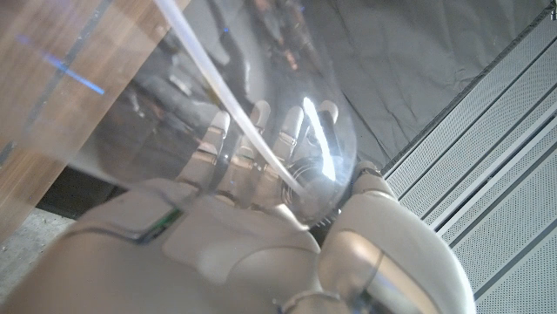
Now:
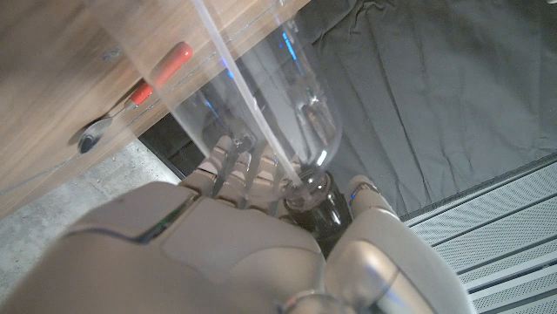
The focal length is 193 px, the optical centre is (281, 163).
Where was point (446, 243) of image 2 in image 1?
[410, 192]
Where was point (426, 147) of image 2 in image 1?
[371, 109]
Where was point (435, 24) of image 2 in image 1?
out of view
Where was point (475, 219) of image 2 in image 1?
[425, 162]
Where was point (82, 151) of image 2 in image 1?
out of view
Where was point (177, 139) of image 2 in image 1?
[96, 191]
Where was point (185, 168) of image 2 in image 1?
hidden
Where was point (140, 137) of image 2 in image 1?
[40, 205]
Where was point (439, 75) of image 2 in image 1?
[362, 35]
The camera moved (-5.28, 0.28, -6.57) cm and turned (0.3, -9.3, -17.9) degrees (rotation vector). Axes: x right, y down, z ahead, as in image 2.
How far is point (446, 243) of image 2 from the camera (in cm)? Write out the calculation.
Same point in image 1: (410, 192)
Lens distortion: small, but non-square pixels can throw off triangulation
Depth ≈ 124.5 cm
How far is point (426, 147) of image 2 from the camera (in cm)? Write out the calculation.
Same point in image 1: (371, 109)
Lens distortion: small
Corrected for the turn = (371, 109) rotated by (-0.3, 9.3, 17.9) degrees = (426, 143)
Parallax in y = 143 - 147 = -4 px, too small to triangulate
Depth ≈ 69.7 cm
